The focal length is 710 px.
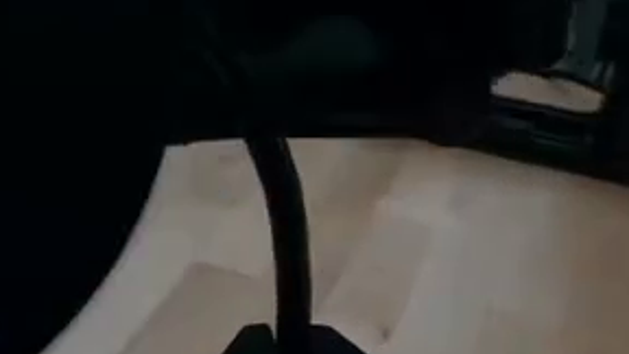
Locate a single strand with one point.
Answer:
(280, 256)

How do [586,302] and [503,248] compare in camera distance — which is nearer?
[586,302]

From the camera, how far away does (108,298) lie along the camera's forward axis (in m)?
0.392

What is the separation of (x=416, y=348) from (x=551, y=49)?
293 millimetres

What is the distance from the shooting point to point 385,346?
15.08 inches

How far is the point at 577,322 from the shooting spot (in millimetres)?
416

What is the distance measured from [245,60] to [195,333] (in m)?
0.299

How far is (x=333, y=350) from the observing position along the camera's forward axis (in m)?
0.094

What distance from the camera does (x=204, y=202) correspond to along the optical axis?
48.6cm

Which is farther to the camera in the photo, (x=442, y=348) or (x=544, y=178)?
(x=544, y=178)

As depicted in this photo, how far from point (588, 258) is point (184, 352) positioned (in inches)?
10.46

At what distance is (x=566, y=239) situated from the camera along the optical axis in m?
0.488

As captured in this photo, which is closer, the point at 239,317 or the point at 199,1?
the point at 199,1

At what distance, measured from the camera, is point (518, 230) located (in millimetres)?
493

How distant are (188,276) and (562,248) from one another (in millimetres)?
242

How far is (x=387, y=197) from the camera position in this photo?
1.683 ft

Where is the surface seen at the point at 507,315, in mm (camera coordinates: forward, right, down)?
(416, 109, 80)

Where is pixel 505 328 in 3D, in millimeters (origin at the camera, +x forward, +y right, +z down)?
(406, 105, 85)
